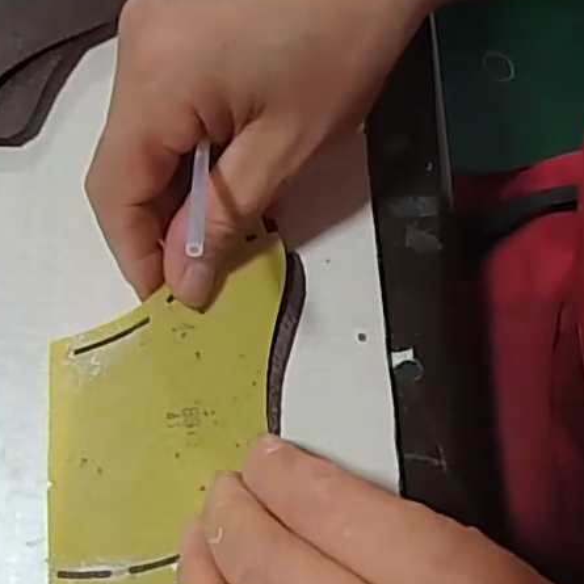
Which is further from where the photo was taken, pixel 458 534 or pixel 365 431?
pixel 365 431

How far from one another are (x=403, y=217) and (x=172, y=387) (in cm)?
10.7

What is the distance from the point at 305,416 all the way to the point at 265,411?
1.4cm

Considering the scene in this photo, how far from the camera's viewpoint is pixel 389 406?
0.254 metres

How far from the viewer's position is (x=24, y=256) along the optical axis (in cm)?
26.1

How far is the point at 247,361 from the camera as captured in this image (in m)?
0.246

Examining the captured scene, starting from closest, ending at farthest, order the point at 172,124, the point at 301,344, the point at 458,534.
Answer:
1. the point at 458,534
2. the point at 172,124
3. the point at 301,344

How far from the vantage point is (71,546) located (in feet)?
0.736

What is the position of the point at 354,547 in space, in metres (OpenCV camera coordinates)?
(0.014, 0.059, 0.178)

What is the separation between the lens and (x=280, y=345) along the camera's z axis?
0.254m

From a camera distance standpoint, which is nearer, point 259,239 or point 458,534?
point 458,534

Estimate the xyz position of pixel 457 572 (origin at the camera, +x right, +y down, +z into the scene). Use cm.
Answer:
(3.6, 6.1, 16.8)

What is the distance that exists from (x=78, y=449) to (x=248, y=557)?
0.075m

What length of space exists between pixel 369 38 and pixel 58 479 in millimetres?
160

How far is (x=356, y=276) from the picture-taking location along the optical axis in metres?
0.268

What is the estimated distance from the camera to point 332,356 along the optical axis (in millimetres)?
257

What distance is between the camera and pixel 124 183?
0.214 m

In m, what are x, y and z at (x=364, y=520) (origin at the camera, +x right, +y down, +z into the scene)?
(0.017, 0.053, 0.180)

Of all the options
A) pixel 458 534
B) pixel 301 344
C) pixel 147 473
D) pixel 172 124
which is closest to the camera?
pixel 458 534

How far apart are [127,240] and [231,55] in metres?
0.063

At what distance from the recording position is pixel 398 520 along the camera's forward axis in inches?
7.00

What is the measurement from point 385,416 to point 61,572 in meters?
0.112

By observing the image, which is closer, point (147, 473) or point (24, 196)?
point (147, 473)
